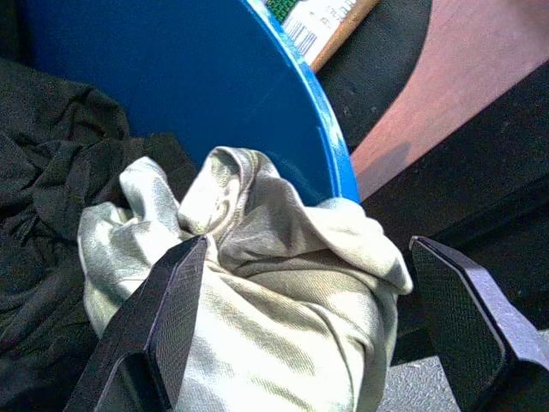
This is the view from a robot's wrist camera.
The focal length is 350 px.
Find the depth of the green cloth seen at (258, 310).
About 11.3 cm.
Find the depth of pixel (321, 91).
About 20.1 cm.
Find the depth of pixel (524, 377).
About 6.5 cm.
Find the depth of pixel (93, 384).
About 6.2 cm.
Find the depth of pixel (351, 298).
About 11.6 cm.
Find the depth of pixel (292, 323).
About 11.0 cm.
